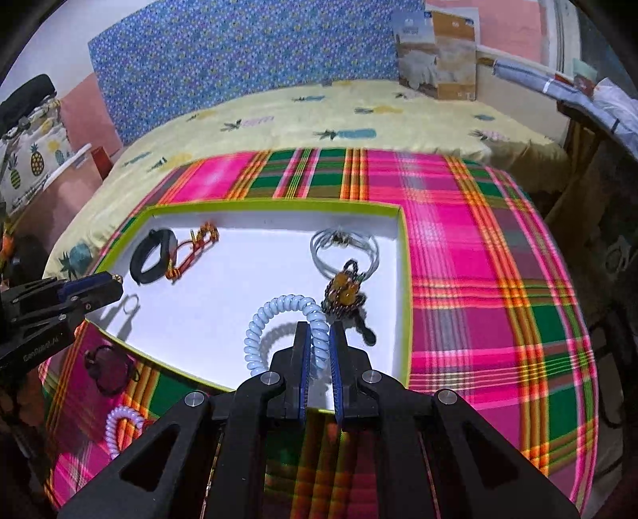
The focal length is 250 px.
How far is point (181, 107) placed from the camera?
38.78 inches

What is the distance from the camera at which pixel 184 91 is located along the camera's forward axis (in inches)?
36.23

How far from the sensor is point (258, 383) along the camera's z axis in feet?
0.230

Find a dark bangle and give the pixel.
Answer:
(106,367)

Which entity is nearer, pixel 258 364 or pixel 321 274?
pixel 258 364

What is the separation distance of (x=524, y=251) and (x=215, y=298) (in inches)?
11.25

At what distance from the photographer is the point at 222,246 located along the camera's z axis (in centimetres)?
21.8

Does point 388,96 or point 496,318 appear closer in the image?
point 496,318

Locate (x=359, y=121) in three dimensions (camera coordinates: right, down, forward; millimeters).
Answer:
(127, -445, 643)

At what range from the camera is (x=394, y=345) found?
14.3 cm

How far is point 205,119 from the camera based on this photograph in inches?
35.61

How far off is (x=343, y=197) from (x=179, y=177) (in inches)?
11.34

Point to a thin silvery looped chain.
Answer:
[343,250]

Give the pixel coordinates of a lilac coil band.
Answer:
[120, 423]

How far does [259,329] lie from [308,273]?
0.220 ft

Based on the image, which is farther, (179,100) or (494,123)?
(179,100)

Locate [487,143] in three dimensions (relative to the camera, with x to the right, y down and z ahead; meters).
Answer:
(0.495, -0.361, 0.517)

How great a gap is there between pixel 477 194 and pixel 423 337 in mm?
199

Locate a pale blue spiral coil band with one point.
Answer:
[279,308]

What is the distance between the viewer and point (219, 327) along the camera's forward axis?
0.537 ft

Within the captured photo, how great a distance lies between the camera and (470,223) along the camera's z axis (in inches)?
8.17
